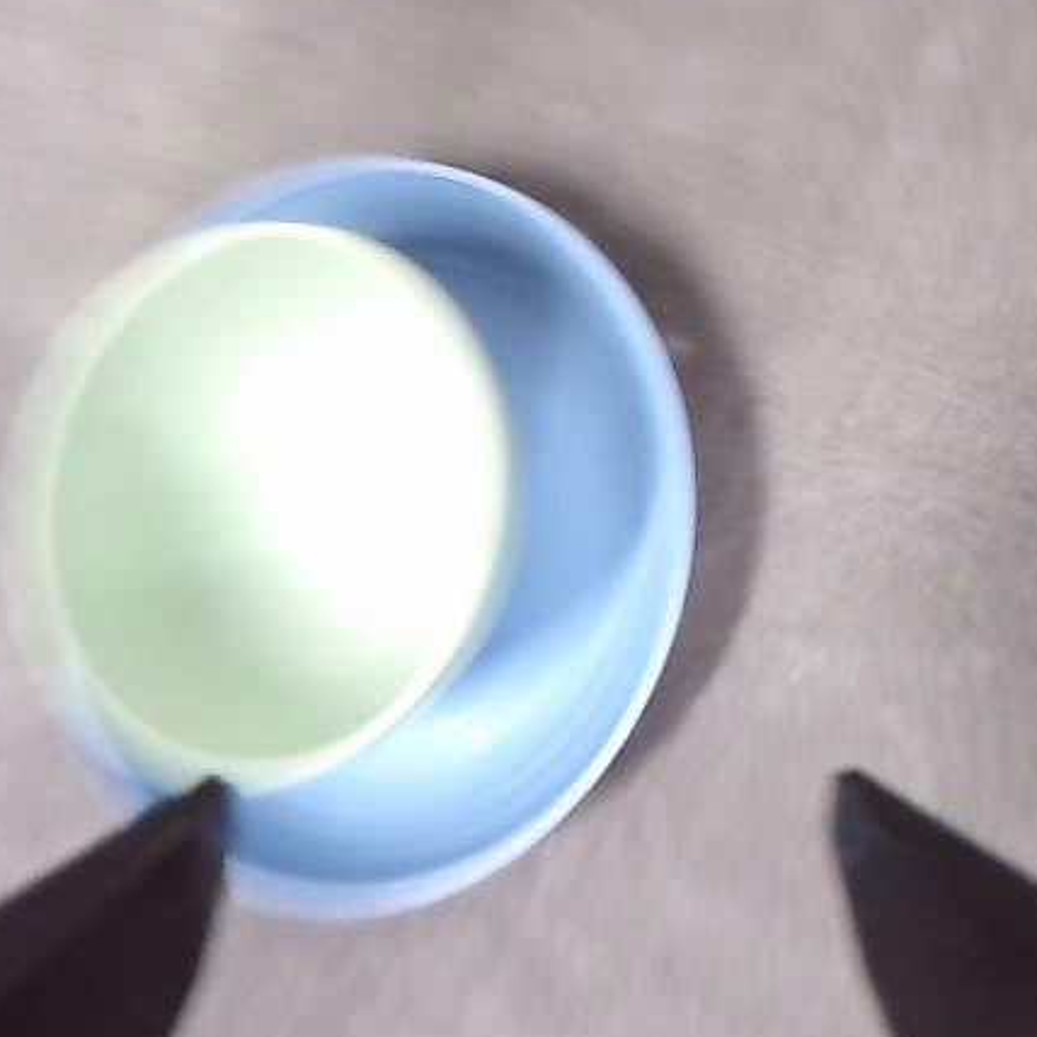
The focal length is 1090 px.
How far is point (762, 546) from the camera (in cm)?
26.4
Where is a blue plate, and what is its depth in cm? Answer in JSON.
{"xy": [449, 798], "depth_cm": 28.1}
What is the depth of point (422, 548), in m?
0.284
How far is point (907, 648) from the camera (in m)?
0.249
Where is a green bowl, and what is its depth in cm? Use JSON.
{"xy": [260, 526], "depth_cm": 30.8}
